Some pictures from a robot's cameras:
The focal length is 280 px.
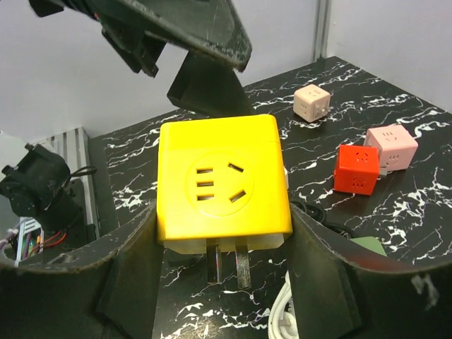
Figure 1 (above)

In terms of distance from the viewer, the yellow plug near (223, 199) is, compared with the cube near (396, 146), closer.
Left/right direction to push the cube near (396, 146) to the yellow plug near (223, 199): left.
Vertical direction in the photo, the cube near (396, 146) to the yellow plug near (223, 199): down.
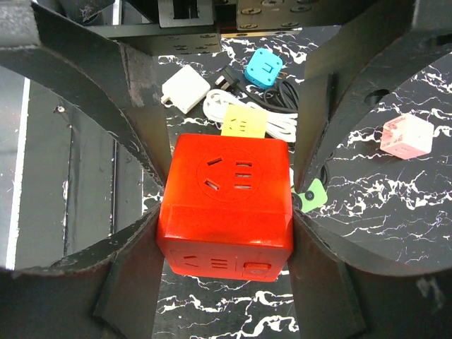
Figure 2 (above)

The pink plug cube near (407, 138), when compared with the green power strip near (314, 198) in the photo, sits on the right.
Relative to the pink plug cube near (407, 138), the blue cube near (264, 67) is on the left in the image.
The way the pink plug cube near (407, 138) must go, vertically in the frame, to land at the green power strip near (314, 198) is down.
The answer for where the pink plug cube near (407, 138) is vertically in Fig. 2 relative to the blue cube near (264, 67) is down.
